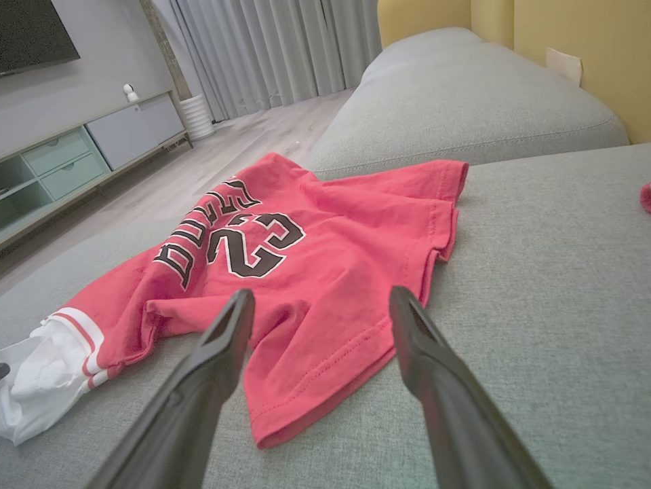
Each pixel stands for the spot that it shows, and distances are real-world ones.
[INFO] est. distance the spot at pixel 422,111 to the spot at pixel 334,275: 54.4 cm
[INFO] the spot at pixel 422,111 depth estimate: 66.8 cm
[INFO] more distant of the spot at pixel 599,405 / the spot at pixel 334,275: the spot at pixel 334,275
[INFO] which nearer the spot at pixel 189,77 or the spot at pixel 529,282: the spot at pixel 529,282
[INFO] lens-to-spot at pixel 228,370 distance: 8.0 cm
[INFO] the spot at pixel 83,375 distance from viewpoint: 21.9 cm
